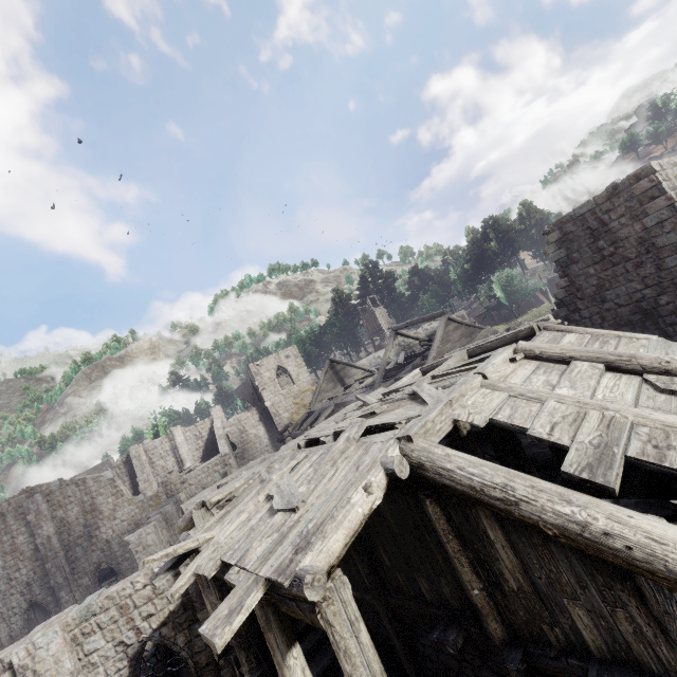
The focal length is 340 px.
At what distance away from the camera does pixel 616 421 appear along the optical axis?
5234 millimetres

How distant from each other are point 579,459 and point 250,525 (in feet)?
16.7

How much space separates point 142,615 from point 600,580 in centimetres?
1405

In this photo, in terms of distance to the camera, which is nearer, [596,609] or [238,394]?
[596,609]

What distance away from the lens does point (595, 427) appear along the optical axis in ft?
16.9

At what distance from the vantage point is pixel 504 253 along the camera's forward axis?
2306 inches

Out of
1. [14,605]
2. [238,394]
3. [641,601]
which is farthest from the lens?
[238,394]

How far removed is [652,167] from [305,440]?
1508cm

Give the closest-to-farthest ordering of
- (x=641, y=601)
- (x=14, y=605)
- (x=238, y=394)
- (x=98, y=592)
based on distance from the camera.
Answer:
1. (x=641, y=601)
2. (x=98, y=592)
3. (x=14, y=605)
4. (x=238, y=394)

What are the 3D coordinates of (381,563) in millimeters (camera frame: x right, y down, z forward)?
(822, 4311, 6492)

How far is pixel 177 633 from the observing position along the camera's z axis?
11.7 metres

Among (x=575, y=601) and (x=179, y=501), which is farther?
(x=179, y=501)

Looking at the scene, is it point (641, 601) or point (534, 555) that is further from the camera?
point (534, 555)

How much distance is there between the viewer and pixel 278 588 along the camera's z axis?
4008 millimetres

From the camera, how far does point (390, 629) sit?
660cm

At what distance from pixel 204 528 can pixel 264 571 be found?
3.32m

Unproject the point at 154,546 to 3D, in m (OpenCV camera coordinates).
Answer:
(-10.89, 12.33, 20.08)

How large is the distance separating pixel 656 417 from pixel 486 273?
195 feet

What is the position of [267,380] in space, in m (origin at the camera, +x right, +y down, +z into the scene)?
(-8.02, 4.69, 38.00)

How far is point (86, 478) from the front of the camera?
28484mm

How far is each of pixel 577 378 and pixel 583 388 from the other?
44 cm

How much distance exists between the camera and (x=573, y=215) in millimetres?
14398

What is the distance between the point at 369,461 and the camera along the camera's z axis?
518cm
